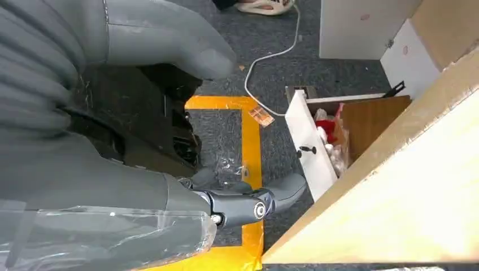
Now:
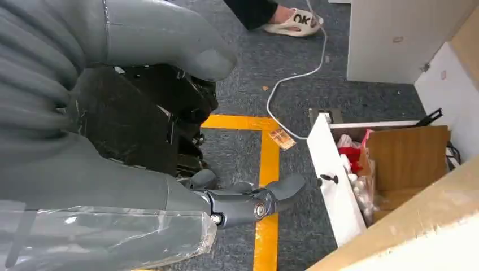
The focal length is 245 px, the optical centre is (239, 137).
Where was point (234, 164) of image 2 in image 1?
[217, 142]
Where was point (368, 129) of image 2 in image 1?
[341, 102]
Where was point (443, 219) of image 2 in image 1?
[412, 132]
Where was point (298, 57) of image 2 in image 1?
[272, 36]
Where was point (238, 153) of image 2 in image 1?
[219, 132]
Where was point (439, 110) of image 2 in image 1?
[402, 82]
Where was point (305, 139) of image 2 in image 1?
[283, 115]
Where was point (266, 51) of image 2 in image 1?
[241, 30]
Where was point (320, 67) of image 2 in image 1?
[294, 46]
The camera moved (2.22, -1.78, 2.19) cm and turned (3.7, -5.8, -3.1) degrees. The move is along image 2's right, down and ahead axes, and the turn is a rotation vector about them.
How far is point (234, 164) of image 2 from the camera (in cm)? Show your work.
Same point in image 1: (217, 142)
Lens distortion: small
With the camera's turn undone = (217, 142) rotated by (-3.7, 5.8, 3.1) degrees = (241, 157)
Disparity in x = 241 − 234 = 7 px, too small to triangulate
Estimated depth ≈ 81.9 cm
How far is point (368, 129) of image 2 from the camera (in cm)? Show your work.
Same point in image 1: (341, 102)
Lens distortion: small
With the camera's turn undone = (341, 102) rotated by (-3.7, 5.8, 3.1) degrees = (372, 123)
Disparity in y = 123 − 129 = -6 px, too small to triangulate
Estimated depth ≈ 77.7 cm
